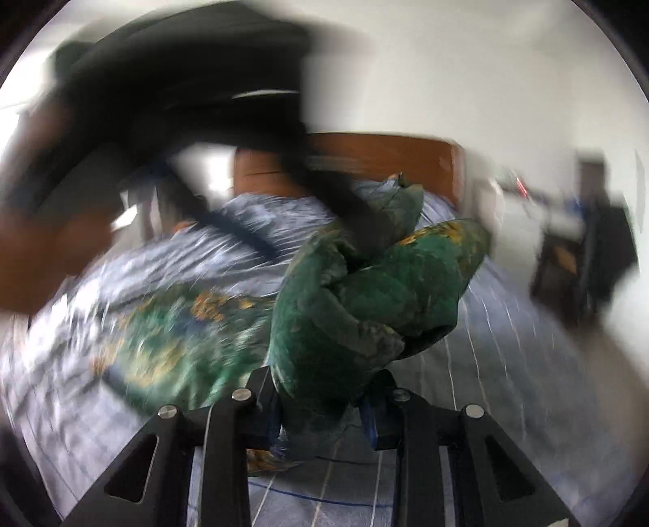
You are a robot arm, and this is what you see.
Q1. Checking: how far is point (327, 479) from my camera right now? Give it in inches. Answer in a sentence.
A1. Point (327, 479) is at a depth of 6.4 inches.

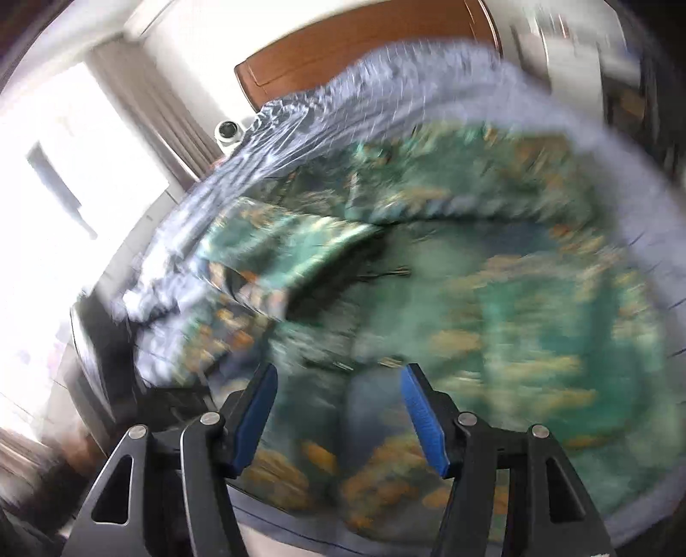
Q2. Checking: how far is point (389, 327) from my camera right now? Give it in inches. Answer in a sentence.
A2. Point (389, 327) is at a depth of 8.1 inches.

